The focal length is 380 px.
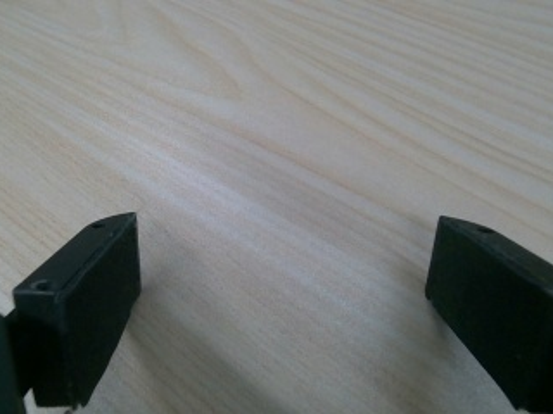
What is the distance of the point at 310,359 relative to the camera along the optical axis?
3.81 inches

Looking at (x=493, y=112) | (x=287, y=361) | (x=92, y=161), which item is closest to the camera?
(x=287, y=361)

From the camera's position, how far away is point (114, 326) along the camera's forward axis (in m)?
0.073

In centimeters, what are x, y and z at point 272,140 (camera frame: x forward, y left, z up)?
(13.0, 0.2, 2.3)

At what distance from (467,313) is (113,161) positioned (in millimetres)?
108

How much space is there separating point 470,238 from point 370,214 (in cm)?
4.2

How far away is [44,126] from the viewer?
0.126 m

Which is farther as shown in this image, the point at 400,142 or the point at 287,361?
the point at 400,142

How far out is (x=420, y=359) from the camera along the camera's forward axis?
3.90 inches

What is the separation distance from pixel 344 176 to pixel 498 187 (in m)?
0.050

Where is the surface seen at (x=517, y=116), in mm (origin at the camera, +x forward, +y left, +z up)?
(142, -87, 33)

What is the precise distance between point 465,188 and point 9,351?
0.126 meters

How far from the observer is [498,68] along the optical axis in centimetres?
15.4

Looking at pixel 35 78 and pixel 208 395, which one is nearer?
pixel 208 395

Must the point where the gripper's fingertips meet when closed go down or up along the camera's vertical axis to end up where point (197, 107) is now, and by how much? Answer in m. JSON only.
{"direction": "up", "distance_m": 0.043}

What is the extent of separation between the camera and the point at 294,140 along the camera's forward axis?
0.130 m

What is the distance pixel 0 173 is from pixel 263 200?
8.7 centimetres

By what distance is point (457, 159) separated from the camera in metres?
0.131

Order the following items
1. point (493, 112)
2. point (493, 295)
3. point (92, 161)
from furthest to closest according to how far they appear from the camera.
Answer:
point (493, 112) > point (92, 161) > point (493, 295)

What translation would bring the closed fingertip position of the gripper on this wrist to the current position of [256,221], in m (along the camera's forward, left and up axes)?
(0.002, 0.006, 0.002)

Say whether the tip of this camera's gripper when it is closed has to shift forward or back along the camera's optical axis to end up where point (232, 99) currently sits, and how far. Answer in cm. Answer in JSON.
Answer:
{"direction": "forward", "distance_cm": 2.5}

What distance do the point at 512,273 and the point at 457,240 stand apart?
14 millimetres

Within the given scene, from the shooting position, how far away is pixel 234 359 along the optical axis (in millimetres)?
95

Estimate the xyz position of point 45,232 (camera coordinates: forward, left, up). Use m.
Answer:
(0.107, 0.069, -0.008)

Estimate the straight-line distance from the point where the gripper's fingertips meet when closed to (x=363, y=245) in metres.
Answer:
0.026

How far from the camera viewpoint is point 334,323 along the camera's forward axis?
0.333 feet

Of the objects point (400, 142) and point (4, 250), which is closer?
point (4, 250)
